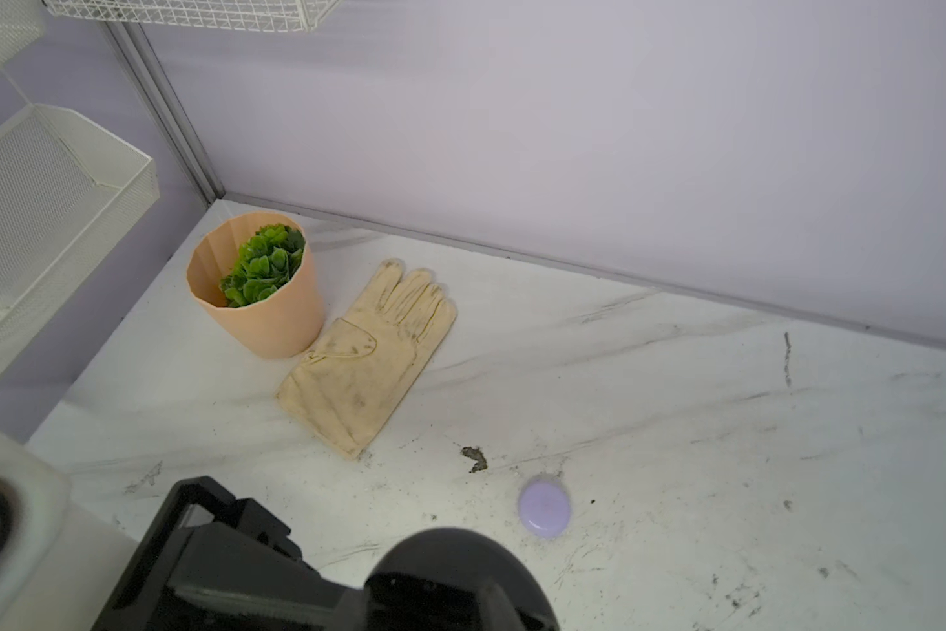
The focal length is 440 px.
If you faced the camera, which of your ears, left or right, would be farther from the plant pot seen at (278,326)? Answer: Left
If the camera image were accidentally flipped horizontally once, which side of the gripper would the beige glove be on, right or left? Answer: Right
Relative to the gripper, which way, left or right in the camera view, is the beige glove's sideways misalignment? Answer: Left
